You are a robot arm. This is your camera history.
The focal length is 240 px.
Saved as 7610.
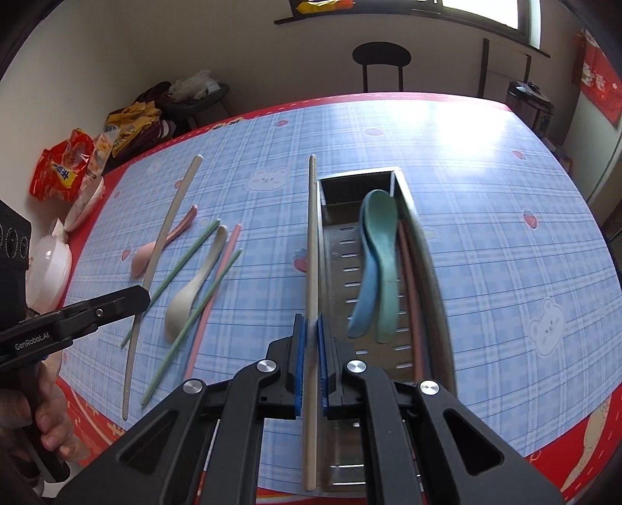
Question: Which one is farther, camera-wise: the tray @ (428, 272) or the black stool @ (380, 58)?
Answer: The black stool.

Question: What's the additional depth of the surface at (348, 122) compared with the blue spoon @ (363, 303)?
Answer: Approximately 174 millimetres.

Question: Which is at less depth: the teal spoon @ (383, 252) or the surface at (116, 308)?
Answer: The surface at (116, 308).

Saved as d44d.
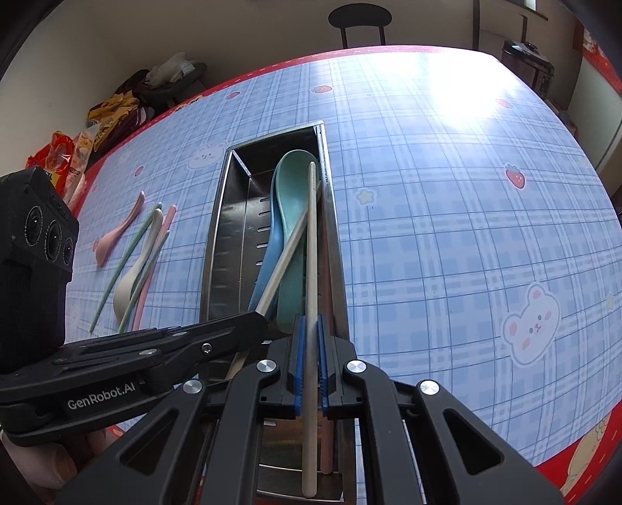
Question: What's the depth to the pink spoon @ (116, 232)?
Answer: Approximately 272 millimetres.

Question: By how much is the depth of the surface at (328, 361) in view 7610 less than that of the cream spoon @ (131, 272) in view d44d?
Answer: 142 millimetres.

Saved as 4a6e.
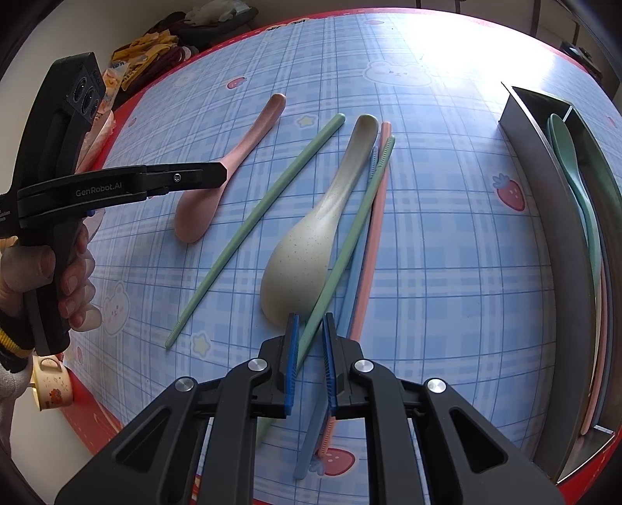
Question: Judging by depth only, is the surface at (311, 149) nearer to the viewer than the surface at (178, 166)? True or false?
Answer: False.

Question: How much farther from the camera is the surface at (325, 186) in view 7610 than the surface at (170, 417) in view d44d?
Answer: 201 millimetres.

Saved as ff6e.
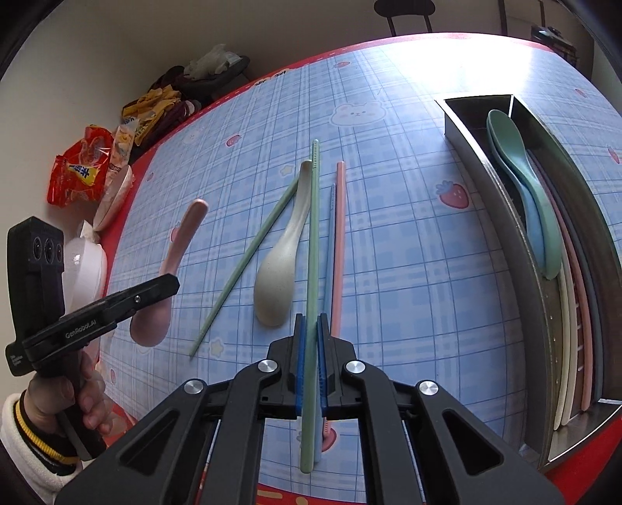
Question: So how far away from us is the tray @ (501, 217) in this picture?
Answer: Approximately 117 millimetres.

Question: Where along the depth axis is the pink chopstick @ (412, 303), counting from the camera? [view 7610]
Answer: Approximately 197 millimetres.

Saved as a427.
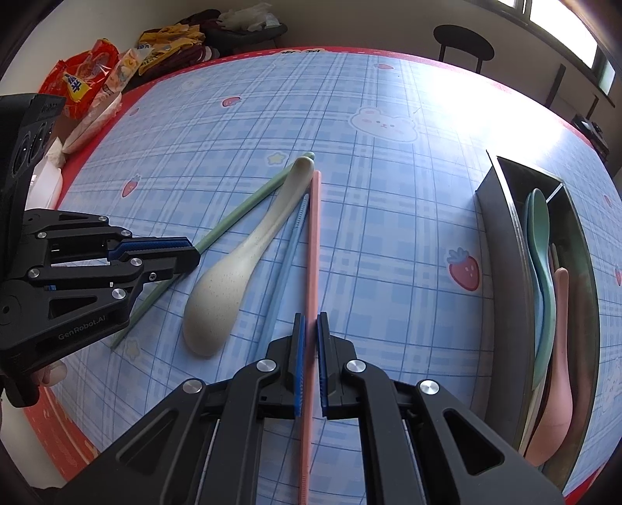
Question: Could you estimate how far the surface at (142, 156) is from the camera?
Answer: Approximately 224 millimetres.

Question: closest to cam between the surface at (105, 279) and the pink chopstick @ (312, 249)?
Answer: The surface at (105, 279).

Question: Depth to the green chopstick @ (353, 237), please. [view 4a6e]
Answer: Approximately 135 millimetres.

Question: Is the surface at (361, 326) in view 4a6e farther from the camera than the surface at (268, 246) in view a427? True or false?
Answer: False.

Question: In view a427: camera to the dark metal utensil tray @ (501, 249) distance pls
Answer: Approximately 116 millimetres.

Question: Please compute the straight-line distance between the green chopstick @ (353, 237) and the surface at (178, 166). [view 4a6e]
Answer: Approximately 119 millimetres.

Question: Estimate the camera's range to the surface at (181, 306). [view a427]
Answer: Approximately 142 millimetres.

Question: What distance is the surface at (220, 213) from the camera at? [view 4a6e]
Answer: Approximately 172 millimetres.

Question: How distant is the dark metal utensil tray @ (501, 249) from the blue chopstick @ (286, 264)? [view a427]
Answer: Approximately 139 millimetres.

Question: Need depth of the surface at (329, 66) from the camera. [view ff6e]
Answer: Approximately 314 millimetres.

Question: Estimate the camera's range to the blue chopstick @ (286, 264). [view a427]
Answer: Approximately 144 millimetres.

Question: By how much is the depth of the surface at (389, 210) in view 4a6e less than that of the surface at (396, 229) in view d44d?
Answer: 38 millimetres.

